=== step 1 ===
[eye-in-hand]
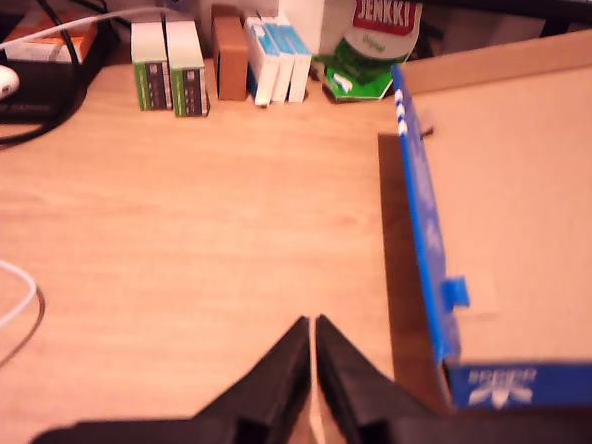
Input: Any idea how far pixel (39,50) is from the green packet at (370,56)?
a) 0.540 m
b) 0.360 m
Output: b
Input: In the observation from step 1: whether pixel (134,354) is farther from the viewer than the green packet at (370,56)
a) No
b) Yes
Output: a
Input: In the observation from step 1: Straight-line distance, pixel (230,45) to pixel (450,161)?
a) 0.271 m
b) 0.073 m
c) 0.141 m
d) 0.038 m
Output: a
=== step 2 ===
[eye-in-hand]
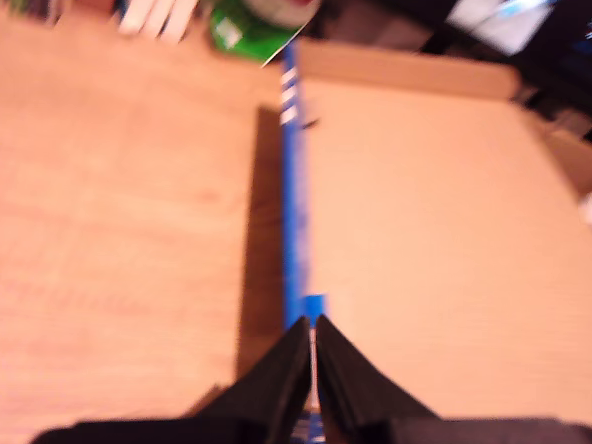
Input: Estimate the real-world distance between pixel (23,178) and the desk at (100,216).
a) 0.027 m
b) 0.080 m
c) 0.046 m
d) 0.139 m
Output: c
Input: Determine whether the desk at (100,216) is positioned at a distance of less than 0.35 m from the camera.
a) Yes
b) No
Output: a
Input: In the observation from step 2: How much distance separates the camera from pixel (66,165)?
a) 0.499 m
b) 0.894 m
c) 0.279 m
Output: c
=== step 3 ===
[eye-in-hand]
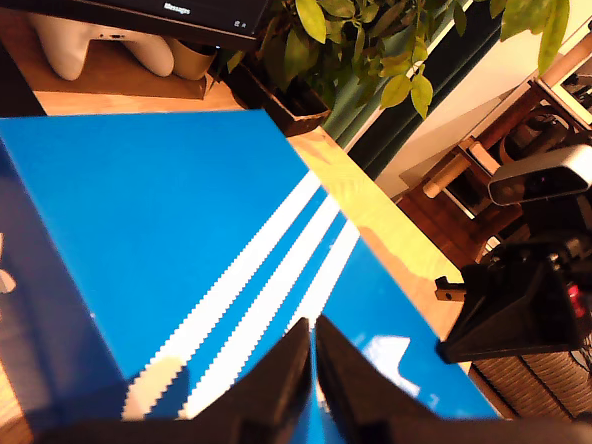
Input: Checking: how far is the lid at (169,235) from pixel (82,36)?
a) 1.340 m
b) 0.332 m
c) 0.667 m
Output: b
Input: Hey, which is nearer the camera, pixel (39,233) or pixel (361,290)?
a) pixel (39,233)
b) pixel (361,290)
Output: a
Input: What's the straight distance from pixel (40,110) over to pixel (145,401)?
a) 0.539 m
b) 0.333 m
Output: b
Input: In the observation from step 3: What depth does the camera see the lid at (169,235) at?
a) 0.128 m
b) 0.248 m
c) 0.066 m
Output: b
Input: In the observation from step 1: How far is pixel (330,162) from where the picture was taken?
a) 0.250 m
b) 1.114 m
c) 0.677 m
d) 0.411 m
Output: d
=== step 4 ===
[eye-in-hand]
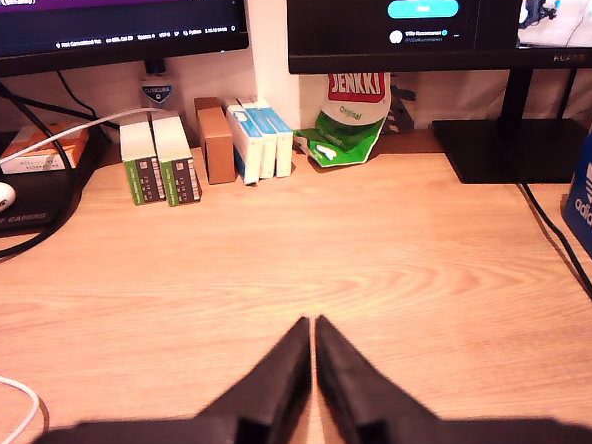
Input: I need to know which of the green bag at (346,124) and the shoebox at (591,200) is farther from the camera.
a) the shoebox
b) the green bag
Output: b
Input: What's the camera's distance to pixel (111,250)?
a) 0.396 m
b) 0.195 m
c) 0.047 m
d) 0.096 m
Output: a
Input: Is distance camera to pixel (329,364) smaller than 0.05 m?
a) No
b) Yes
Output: a
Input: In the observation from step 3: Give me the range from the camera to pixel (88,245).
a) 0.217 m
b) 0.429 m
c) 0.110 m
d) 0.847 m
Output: a
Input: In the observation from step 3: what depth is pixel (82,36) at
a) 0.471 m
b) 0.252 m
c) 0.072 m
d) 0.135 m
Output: a
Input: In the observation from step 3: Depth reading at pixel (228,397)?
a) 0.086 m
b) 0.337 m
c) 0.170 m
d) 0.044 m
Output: a
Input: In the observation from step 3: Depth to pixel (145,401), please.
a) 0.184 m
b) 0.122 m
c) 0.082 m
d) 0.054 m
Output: a
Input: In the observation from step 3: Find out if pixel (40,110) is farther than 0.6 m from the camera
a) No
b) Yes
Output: a
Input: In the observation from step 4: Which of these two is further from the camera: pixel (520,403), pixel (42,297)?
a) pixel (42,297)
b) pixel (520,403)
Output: a
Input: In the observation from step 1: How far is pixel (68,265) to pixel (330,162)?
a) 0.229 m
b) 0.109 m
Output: a
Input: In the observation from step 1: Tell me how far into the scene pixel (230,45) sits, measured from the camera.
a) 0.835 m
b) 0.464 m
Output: b
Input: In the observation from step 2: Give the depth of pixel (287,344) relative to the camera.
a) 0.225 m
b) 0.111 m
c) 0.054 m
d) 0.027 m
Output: b
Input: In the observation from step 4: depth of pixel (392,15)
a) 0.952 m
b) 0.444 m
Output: b
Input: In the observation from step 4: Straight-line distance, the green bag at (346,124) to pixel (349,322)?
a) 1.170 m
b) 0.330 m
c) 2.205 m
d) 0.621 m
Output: b
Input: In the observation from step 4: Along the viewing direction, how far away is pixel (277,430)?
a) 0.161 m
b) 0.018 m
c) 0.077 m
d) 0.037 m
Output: c
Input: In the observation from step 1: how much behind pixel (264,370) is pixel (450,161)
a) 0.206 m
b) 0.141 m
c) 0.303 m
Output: a
